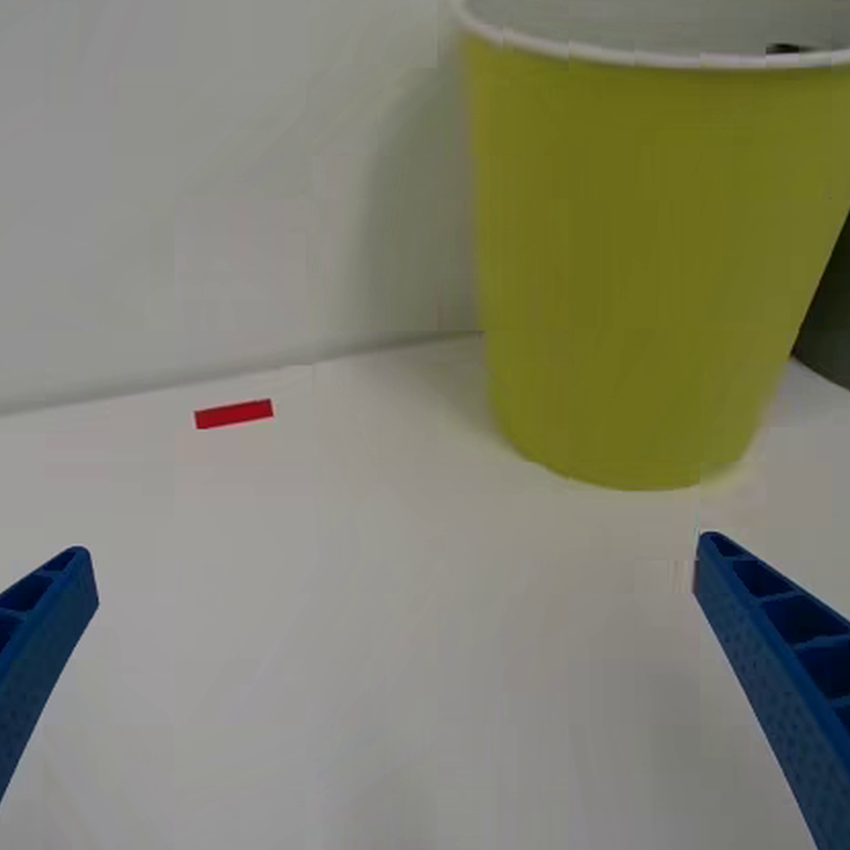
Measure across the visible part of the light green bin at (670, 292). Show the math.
Physical size ≈ 16.7 cm
Opposite edges: (474, 236), (847, 212)
Size in pixels = √((847 − 474)² + (236 − 212)²) = 374 px
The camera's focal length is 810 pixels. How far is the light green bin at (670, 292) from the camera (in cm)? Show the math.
Distance = focal length × physical size ÷ size in pixels = 810 × 16.7 ÷ 374 = 36.2 cm
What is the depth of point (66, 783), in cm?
29.8
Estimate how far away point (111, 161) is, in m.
0.421
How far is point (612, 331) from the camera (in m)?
0.367
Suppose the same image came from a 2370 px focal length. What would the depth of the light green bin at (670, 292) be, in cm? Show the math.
Distance = focal length × physical size ÷ size in pixels = 2370 × 16.7 ÷ 374 = 105.8 cm
